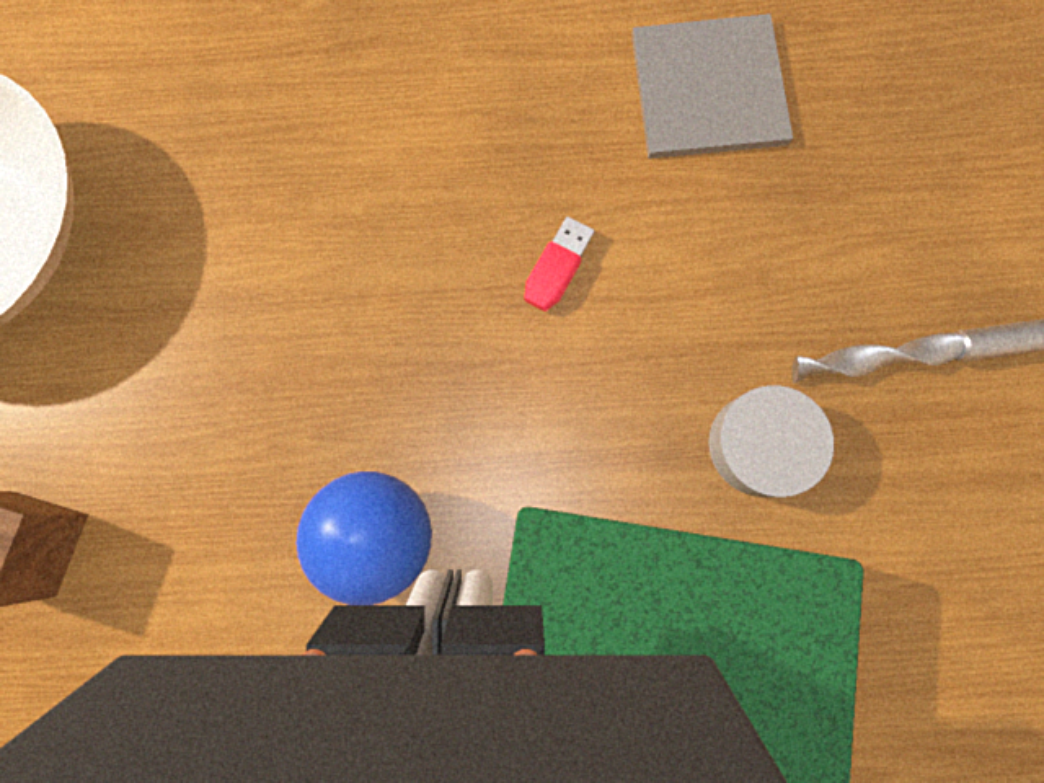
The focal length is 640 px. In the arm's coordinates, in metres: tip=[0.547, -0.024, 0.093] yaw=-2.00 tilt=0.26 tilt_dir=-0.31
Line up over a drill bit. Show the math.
Drill bit: pixel (928, 349)
Where the gripper would land: (482, 577)
Gap right in the picture ≈ 0.159 m
Gap up in the picture ≈ 0.080 m
Picture right, in the arm's axes = (cos(yaw), sin(yaw)) = (cos(-2.00), sin(-2.00)) = (-0.416, -0.909)
Picture up, in the arm's axes = (-sin(yaw), cos(yaw)) = (0.909, -0.416)
Move = gap right × picture right + gap up × picture up = 0.159 × (-0.416, -0.909) + 0.080 × (0.909, -0.416) = (0.007, -0.178) m
Target = tip + move = (0.547, -0.024) + (0.007, -0.178) = (0.554, -0.202) m
Distance to move = √(0.007² + (-0.178)²) = 0.178 m
Lined up before moving (within 0.02 m)? 0.178 ≥ 0.02, so no
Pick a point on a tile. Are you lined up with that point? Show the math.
Tile: pixel (710, 87)
Where the gripper would land: (482, 577)
Gap right in the picture ≈ 0.089 m
Gap up in the picture ≈ 0.188 m
Picture right, in the arm's axes = (cos(yaw), sin(yaw)) = (cos(-2.00), sin(-2.00)) = (-0.416, -0.909)
Picture up, in the arm's axes = (-sin(yaw), cos(yaw)) = (0.909, -0.416)
Move = gap right × picture right + gap up × picture up = 0.089 × (-0.416, -0.909) + 0.188 × (0.909, -0.416) = (0.134, -0.159) m
Target = tip + move = (0.547, -0.024) + (0.134, -0.159) = (0.681, -0.183) m
Distance to move = √(0.134² + (-0.159)²) = 0.208 m
Lined up (within 0.02 m)? 0.208 ≥ 0.02, so no
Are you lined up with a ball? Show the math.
Ball: pixel (364, 539)
Where the gripper would land: (482, 577)
Gap right in the picture ≈ -0.031 m
Gap up in the picture ≈ 0.014 m
Picture right, in the arm's axes = (cos(yaw), sin(yaw)) = (cos(-2.00), sin(-2.00)) = (-0.416, -0.909)
Picture up, in the arm's axes = (-sin(yaw), cos(yaw)) = (0.909, -0.416)
Move = gap right × picture right + gap up × picture up = -0.031 × (-0.416, -0.909) + 0.014 × (0.909, -0.416) = (0.026, 0.022) m
Target = tip + move = (0.547, -0.024) + (0.026, 0.022) = (0.573, -0.002) m
Distance to move = √(0.026² + 0.022²) = 0.034 m
Lined up (within 0.02 m)? 0.034 ≥ 0.02, so no
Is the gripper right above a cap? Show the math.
Cap: pixel (772, 442)
Where the gripper would land: (482, 577)
Gap right in the picture ≈ 0.099 m
Gap up in the picture ≈ 0.045 m
Picture right, in the arm's axes = (cos(yaw), sin(yaw)) = (cos(-2.00), sin(-2.00)) = (-0.416, -0.909)
Picture up, in the arm's axes = (-sin(yaw), cos(yaw)) = (0.909, -0.416)
Move = gap right × picture right + gap up × picture up = 0.099 × (-0.416, -0.909) + 0.045 × (0.909, -0.416) = (0.000, -0.109) m
Target = tip + move = (0.547, -0.024) + (0.000, -0.109) = (0.547, -0.133) m
Distance to move = √(0.000² + (-0.109)²) = 0.109 m
Lined up (within 0.02 m)? 0.109 ≥ 0.02, so no
